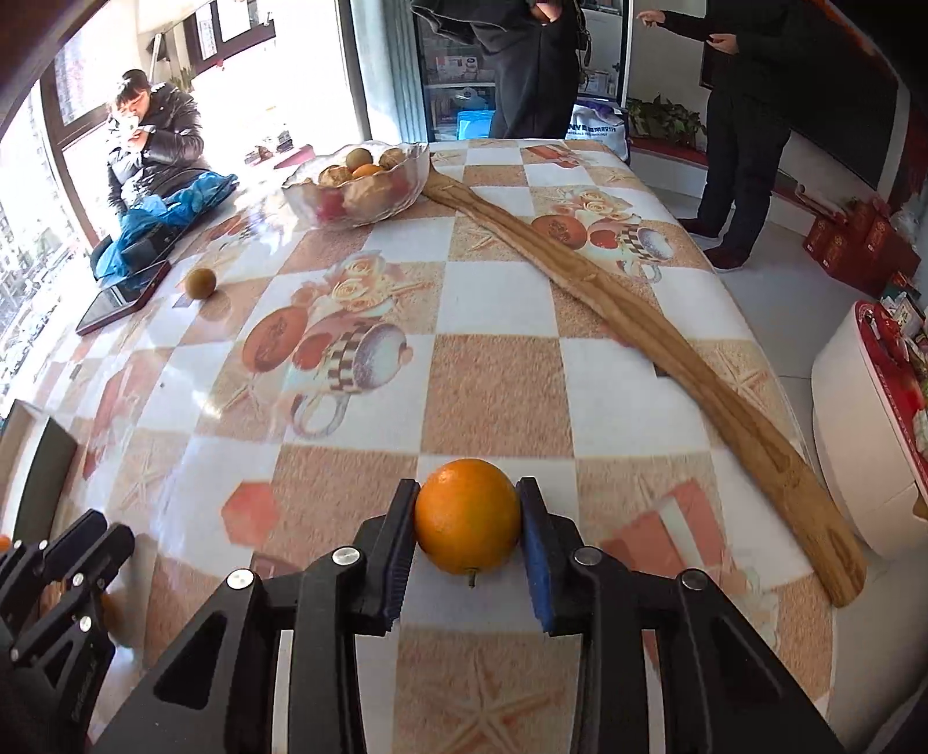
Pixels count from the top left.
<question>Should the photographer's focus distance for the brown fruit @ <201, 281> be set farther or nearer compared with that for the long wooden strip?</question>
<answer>Farther.</answer>
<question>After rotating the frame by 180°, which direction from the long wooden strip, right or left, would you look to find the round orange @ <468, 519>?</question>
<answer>Right.</answer>
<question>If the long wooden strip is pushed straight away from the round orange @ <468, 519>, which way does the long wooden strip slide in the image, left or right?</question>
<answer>Right.</answer>
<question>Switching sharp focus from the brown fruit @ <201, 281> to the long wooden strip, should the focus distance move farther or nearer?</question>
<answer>Nearer.</answer>
